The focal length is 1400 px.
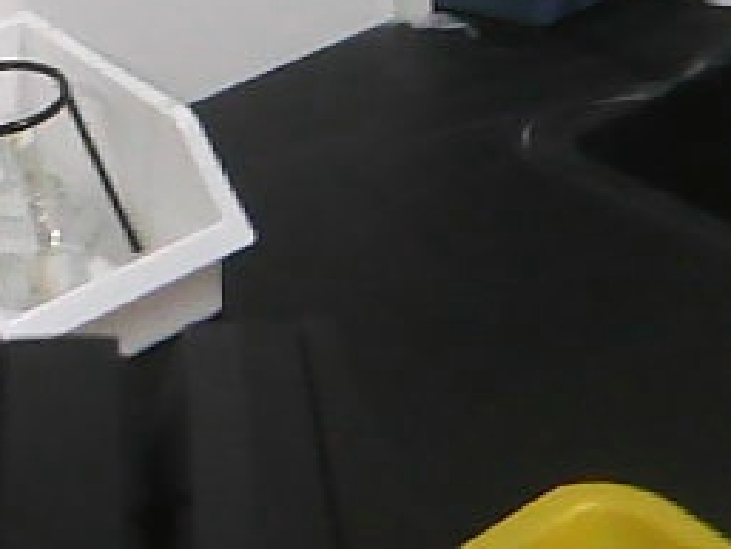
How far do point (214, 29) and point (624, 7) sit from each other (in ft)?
1.02

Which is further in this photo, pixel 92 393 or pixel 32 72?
pixel 32 72

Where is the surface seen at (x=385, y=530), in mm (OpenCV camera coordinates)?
(1, 16, 93)

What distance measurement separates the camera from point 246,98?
975 millimetres

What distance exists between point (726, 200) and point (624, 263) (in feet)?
0.86

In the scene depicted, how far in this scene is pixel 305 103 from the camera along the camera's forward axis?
96.4cm

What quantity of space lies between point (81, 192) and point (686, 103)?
421 mm

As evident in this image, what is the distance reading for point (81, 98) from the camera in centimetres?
79.6

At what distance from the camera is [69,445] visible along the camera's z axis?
0.322 ft

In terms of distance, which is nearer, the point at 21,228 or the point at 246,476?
the point at 246,476

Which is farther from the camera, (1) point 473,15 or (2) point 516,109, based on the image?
(1) point 473,15

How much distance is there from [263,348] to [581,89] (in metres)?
0.88

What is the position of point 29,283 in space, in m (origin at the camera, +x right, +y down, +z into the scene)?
(-0.184, 0.007, 0.767)

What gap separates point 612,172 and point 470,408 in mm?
235

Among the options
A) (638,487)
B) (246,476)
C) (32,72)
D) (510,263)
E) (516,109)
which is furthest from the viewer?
(516,109)

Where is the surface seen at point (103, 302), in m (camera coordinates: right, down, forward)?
(-0.128, 0.015, 0.689)

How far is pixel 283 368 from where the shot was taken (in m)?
0.11

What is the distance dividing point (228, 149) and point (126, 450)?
32.67 inches

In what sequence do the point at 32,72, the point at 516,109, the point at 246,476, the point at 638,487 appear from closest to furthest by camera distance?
the point at 246,476 → the point at 638,487 → the point at 32,72 → the point at 516,109

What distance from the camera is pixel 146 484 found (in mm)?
97

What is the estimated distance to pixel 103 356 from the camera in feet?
0.35

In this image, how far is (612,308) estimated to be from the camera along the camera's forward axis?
0.77 metres

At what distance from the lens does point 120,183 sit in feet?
2.59
